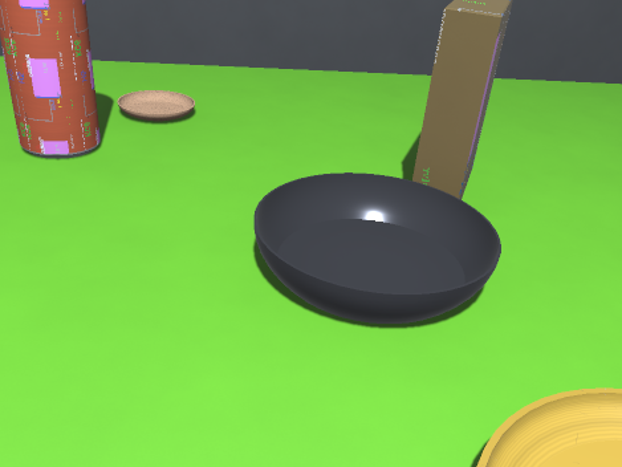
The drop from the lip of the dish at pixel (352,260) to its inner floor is 25 mm.
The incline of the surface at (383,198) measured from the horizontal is 64 degrees.
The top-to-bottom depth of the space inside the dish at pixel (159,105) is 7 mm.
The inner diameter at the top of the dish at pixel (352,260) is 127 mm.
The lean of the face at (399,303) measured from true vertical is 11 degrees.
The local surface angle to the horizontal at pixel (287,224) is 52 degrees.
